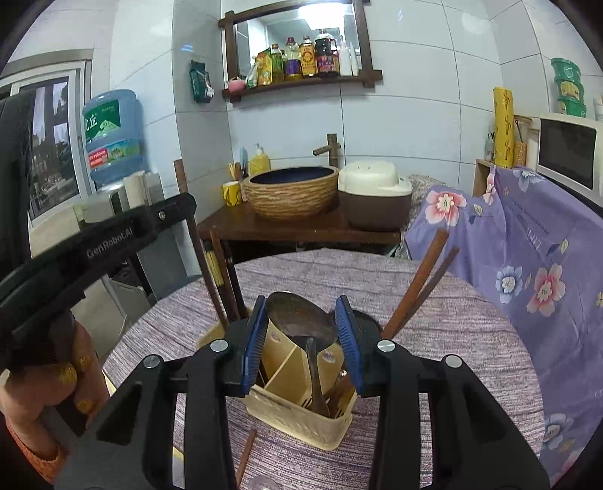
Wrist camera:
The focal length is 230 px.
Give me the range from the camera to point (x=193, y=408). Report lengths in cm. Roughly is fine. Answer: 5 cm or so.
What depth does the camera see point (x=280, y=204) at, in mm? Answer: I'd estimate 764 mm.
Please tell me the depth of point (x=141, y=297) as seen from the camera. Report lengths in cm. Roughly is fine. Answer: It's 81 cm away.
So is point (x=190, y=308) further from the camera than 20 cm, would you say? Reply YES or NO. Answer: YES
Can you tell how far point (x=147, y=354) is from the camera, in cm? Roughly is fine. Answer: Estimated at 33 cm.
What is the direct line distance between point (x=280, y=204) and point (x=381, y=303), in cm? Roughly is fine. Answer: approx 48 cm
